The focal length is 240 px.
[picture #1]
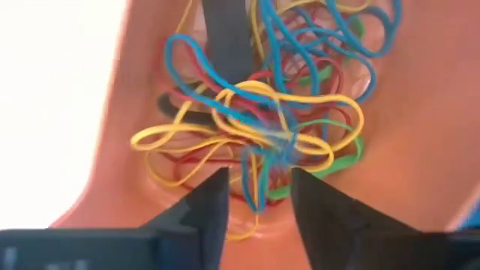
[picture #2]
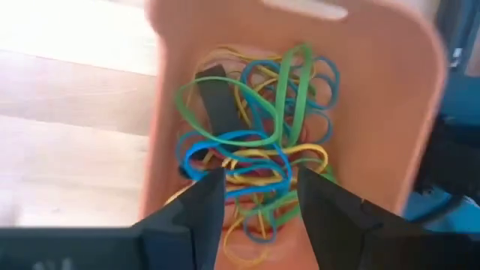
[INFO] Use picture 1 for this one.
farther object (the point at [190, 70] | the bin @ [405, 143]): The point at [190, 70].
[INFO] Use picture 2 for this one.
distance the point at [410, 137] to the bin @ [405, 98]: 2.3 centimetres.
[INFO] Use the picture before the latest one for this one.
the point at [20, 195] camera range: 18.0 centimetres.
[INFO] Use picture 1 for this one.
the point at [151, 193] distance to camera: 16.8 centimetres.
